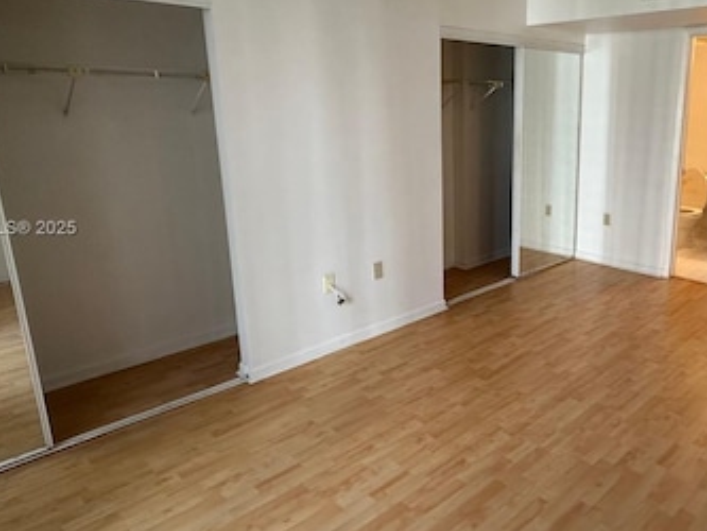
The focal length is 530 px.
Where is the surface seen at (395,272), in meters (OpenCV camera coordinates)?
(0.33, 0.04, 3.68)

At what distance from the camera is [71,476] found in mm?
2633

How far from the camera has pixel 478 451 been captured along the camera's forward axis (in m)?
2.36

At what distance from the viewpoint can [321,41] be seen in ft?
9.90

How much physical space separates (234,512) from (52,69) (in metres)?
2.32

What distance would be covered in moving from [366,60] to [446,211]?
1904 millimetres

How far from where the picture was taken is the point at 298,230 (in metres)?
3.21

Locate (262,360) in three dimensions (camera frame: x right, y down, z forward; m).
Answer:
(-0.44, 0.51, 3.23)

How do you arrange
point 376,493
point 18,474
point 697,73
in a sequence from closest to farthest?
point 376,493 → point 18,474 → point 697,73

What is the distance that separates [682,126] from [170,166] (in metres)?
3.72

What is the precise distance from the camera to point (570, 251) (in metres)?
4.96

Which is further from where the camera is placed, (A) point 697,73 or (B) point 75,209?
(A) point 697,73

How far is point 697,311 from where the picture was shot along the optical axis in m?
3.46

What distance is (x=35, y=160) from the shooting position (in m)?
3.15

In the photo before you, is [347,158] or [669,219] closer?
[347,158]

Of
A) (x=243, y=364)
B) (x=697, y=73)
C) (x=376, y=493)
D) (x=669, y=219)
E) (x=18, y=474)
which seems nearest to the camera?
(x=376, y=493)

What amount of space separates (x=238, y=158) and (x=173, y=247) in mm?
988

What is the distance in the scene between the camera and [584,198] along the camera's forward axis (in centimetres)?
470

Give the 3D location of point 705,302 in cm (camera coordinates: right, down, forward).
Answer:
(268, 29, 358)

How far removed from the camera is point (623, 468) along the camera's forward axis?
6.88 feet

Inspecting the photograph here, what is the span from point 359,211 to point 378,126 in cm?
54

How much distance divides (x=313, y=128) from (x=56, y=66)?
1.26m
